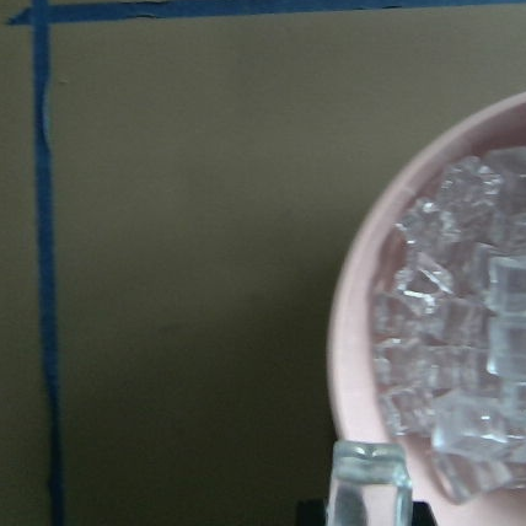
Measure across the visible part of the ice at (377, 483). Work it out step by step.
Physical size ~ 2.0 cm
Edges: (331, 483), (411, 483)
Size in the image = 411 - 331 = 80 px
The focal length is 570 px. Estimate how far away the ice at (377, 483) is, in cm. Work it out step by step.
Depth = focal length * physical size / size in the image = 570 * 2.0 / 80 = 14.2 cm
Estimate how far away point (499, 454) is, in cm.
24.4
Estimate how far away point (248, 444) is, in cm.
31.0
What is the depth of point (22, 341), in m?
0.32
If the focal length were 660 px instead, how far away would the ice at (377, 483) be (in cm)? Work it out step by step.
Depth = focal length * physical size / size in the image = 660 * 2.0 / 80 = 16.5 cm
